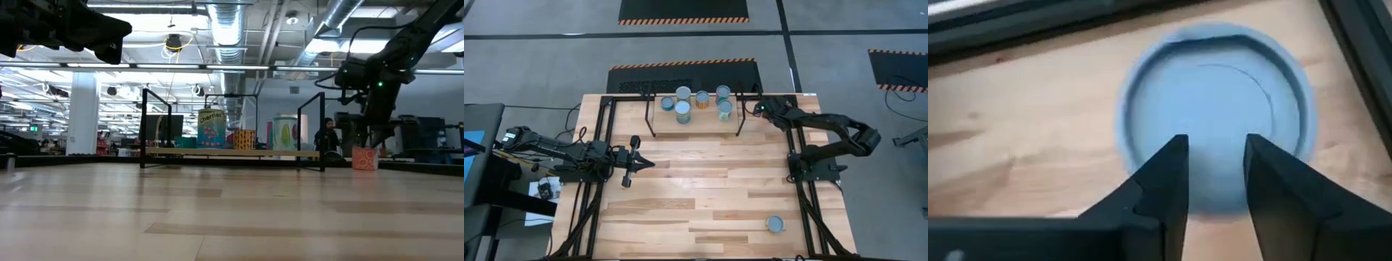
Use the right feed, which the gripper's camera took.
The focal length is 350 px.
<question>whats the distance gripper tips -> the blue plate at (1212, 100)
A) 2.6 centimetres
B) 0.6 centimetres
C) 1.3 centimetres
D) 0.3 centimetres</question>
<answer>A) 2.6 centimetres</answer>
